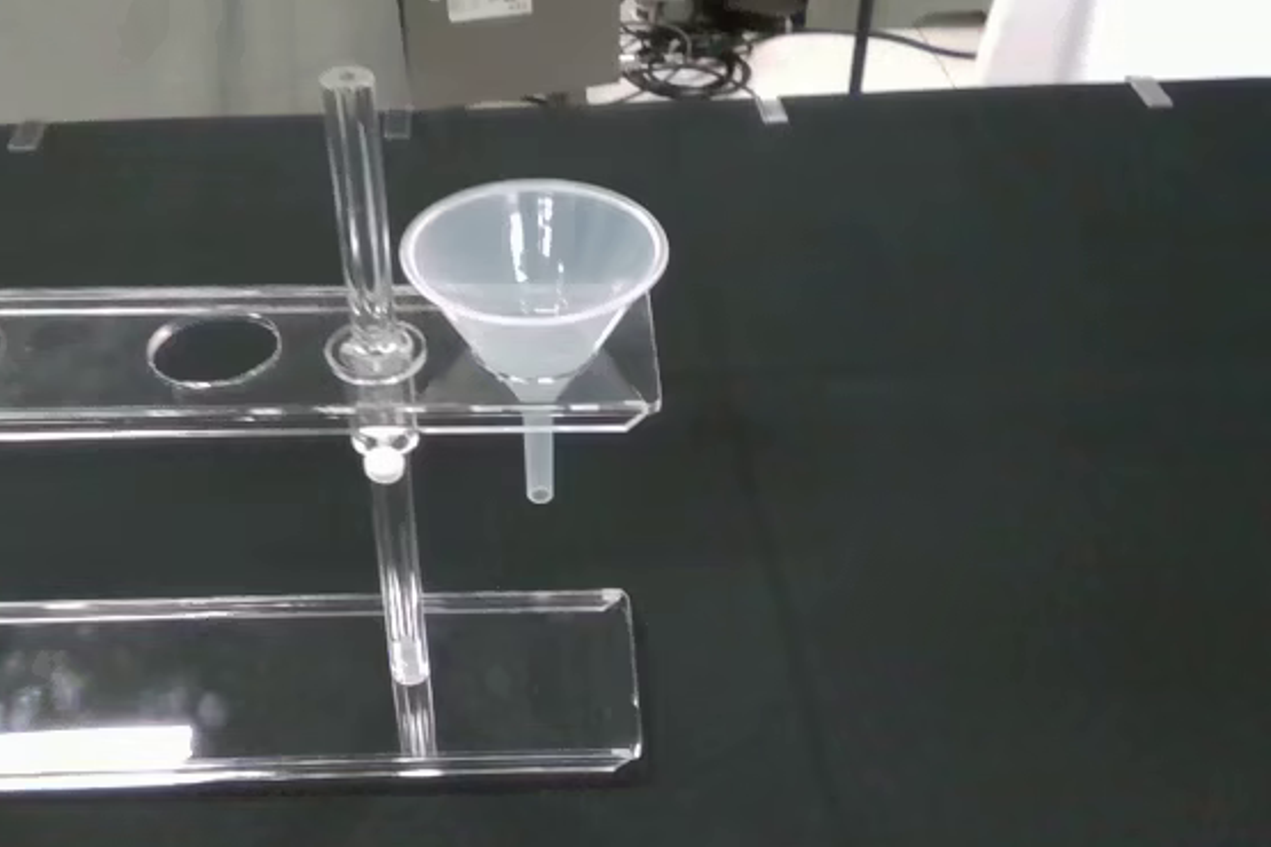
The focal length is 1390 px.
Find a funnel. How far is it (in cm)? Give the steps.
Position in the image: (537, 289)
Edges: (476, 360), (668, 252)
Span in the image = √((668 − 476)² + (360 − 252)²) = 220 px
Actual span ≈ 7.4 cm
Depth = focal length × actual span / span in the image = 1390 × 7.4 / 220 = 46.8 cm
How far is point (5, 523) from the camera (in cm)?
69.2
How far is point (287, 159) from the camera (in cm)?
96.6
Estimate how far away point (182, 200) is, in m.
0.924
